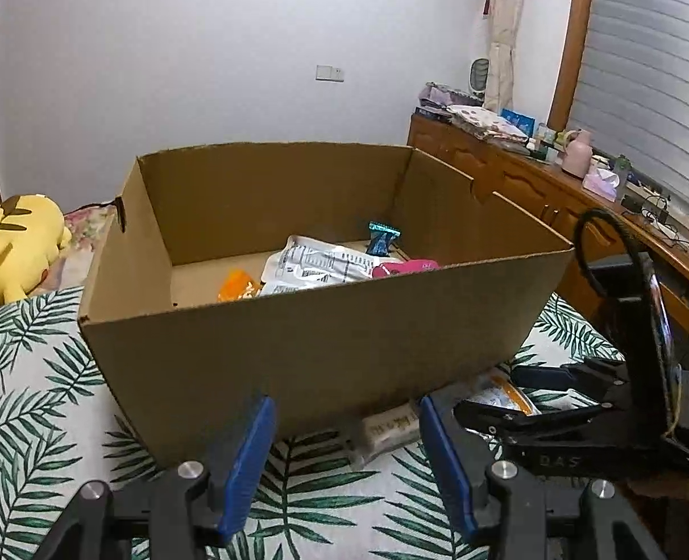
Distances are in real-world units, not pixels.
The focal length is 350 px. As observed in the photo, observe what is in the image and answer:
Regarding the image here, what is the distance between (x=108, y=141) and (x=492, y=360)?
196.4 centimetres

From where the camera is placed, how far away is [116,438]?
7.02 inches

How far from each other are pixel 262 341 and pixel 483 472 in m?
0.099

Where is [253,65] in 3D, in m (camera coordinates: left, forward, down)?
(0.479, 1.556, -1.150)

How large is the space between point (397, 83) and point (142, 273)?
7.112 ft

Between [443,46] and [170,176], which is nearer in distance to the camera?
[170,176]

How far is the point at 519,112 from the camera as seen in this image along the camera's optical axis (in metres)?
1.741

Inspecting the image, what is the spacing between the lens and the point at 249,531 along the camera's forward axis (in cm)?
15.0

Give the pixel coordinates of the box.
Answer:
(305, 355)

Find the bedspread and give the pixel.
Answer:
(37, 434)

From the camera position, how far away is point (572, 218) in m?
1.209

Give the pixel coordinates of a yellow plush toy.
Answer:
[7,252]

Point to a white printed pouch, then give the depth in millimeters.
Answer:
[317,269], 341 millimeters

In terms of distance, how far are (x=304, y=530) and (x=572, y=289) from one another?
1488 millimetres

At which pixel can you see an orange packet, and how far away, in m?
(237, 286), 0.297 m

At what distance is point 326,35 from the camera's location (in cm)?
159.9

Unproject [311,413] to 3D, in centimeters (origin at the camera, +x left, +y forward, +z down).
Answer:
(2.0, 19.4, 7.8)

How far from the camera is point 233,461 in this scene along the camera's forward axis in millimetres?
78

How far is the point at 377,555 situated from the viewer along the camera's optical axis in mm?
148

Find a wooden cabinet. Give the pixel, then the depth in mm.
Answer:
(532,184), 1379 mm

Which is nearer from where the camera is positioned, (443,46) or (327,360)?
(327,360)

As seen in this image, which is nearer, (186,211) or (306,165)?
(186,211)

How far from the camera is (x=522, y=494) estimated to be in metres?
0.061
